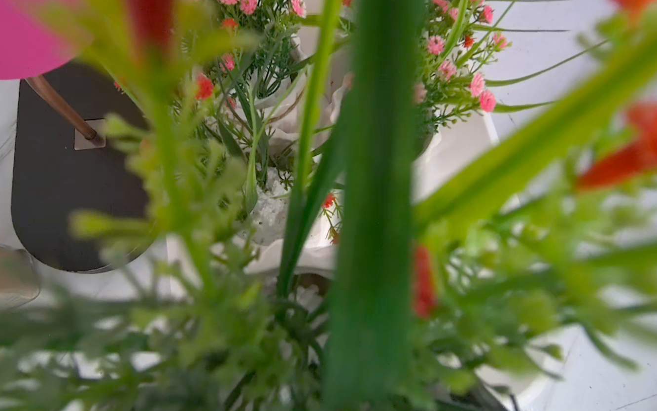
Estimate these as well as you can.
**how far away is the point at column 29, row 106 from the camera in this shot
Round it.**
The point at column 29, row 106 is at a depth of 26 centimetres.

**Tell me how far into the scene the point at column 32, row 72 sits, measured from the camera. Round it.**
The camera sees the point at column 32, row 72 at a depth of 13 centimetres.

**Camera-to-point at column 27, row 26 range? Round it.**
Along the camera's viewing axis, the point at column 27, row 26 is 12 centimetres out.

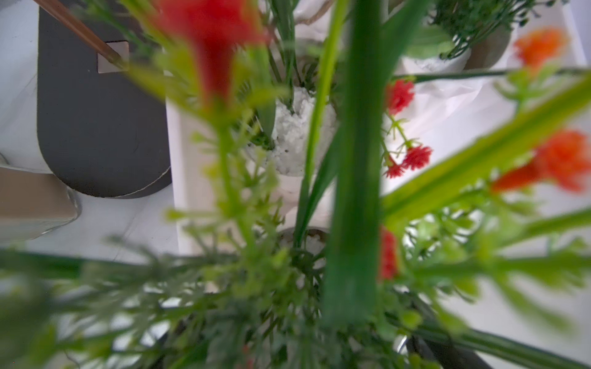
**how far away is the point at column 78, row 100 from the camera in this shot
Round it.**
The point at column 78, row 100 is at a depth of 17 centimetres.

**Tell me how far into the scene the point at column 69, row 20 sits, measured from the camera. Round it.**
The camera sees the point at column 69, row 20 at a depth of 14 centimetres.

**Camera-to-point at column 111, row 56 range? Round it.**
Along the camera's viewing axis, the point at column 111, row 56 is 17 centimetres out.

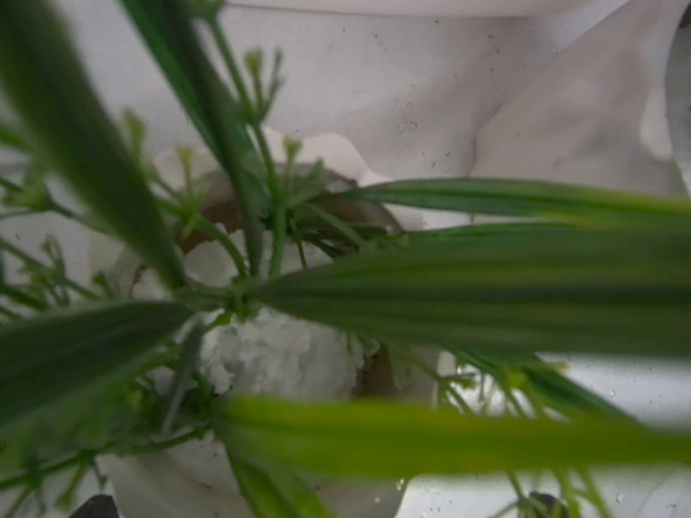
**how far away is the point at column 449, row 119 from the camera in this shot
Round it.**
The point at column 449, row 119 is at a depth of 18 centimetres.

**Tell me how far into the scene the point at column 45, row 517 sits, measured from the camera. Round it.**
The camera sees the point at column 45, row 517 at a depth of 14 centimetres.

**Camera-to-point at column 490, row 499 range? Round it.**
Along the camera's viewing axis, the point at column 490, row 499 is 18 centimetres out.

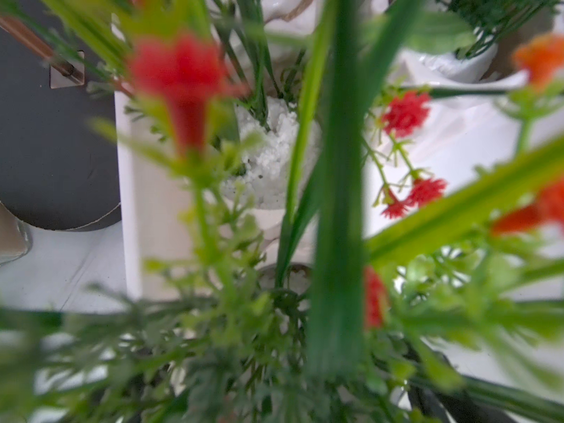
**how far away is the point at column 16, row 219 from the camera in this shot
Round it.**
The point at column 16, row 219 is at a depth of 17 centimetres.

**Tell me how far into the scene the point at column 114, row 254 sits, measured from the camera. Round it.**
The camera sees the point at column 114, row 254 at a depth of 17 centimetres.

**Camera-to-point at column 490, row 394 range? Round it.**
Along the camera's viewing axis, the point at column 490, row 394 is 6 centimetres out.

